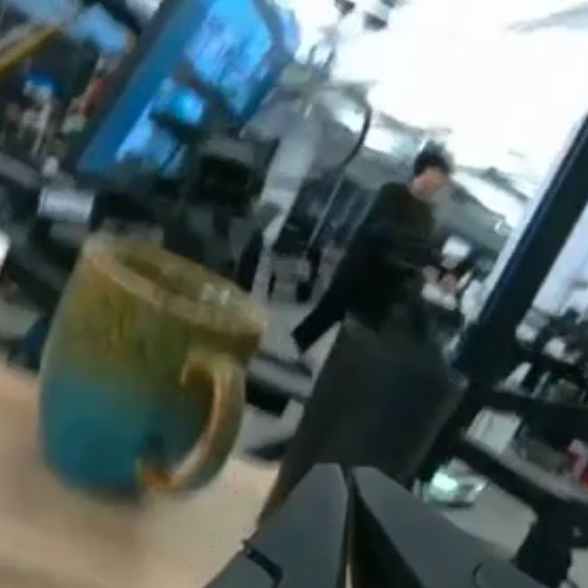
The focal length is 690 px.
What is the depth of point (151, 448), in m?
0.318
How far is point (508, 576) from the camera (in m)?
0.069
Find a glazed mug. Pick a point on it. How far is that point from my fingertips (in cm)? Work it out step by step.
Where the fingertips would meet: pixel (347, 495), depth ≈ 11.0 cm
Glazed mug: pixel (158, 325), depth ≈ 30.4 cm
Ahead = object depth − fingertip depth = 30.4 − 11.0 = 19.4 cm
Right of the fingertips ≈ -6.6 cm
Down from the fingertips ≈ -4.1 cm
Distance = √(ahead² + right² + down²) = √(19.4² + (-6.6)² + (-4.1)²) = 20.9 cm
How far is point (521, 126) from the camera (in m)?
4.271
